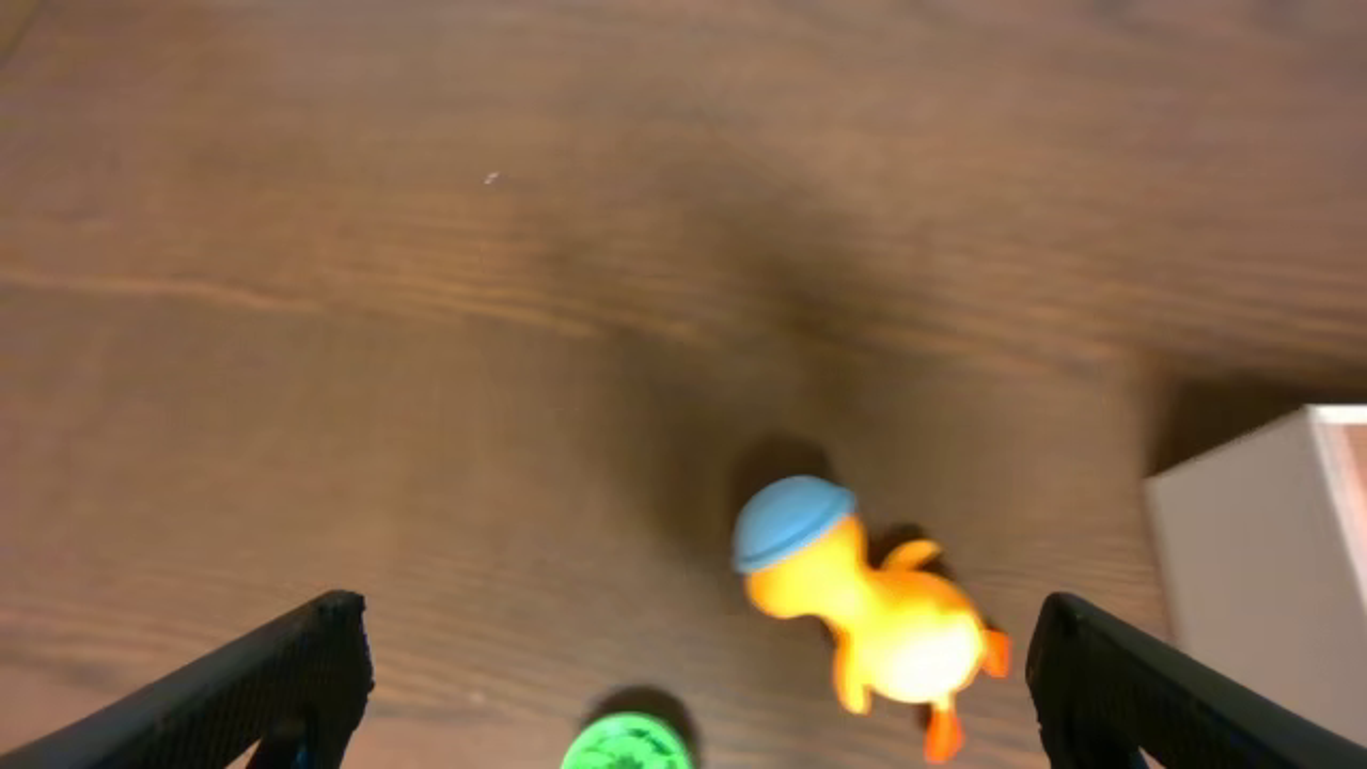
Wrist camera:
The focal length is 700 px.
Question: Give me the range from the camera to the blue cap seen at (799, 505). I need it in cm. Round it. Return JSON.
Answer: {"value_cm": 27}

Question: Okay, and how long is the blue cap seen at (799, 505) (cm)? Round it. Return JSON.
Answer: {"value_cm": 5}

